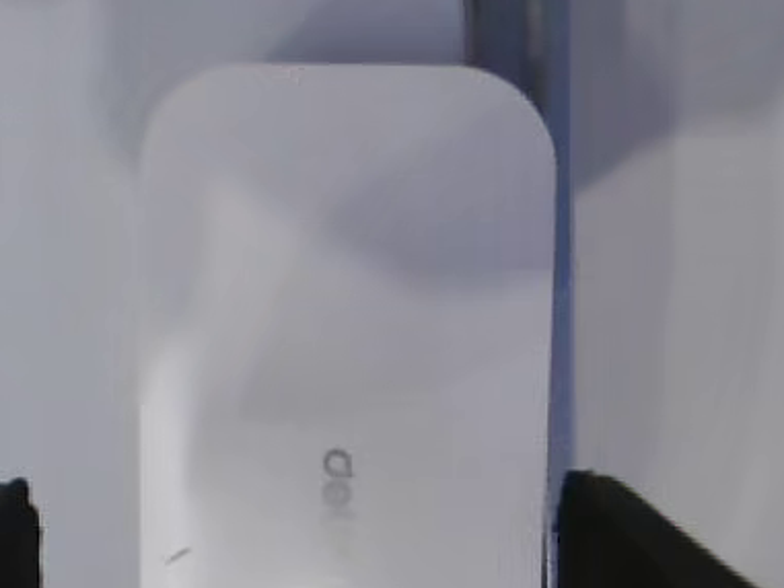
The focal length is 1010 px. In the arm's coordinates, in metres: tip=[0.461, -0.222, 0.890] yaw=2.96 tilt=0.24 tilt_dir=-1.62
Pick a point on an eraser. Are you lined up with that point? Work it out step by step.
Eraser: at (348, 453)
Going straight down, the gripper lands at: (293, 465)
Error right in the image ≈ 0.008 m
Error up in the image ≈ 0.001 m
Image right, in the arm's axes = (cos(yaw), sin(yaw)) = (cos(2.96), sin(2.96)) = (-0.984, 0.181)
Image up, in the arm's axes = (-sin(yaw), cos(yaw)) = (-0.181, -0.984)
Move = error right × image right + error up × image up = 0.008 × (-0.984, 0.181) + 0.001 × (-0.181, -0.984) = (-0.008, 0.000) m
Target = tip + move = (0.461, -0.222) + (-0.008, 0.000) = (0.453, -0.222) m
Length of the move = √((-0.008)² + 0.000²) = 0.008 m
Lined up (within 0.02 m)? 0.008 < 0.02, so yes
